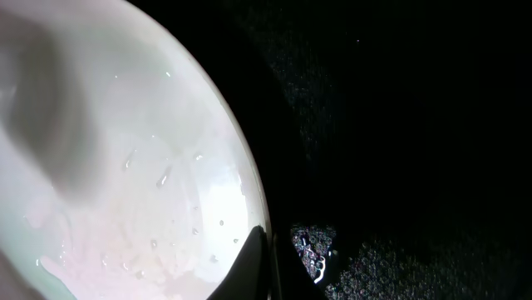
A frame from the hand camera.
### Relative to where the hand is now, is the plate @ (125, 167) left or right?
Left

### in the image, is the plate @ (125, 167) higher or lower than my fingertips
Higher

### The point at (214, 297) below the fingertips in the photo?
Yes

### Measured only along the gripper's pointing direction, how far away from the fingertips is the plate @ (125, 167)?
33 millimeters

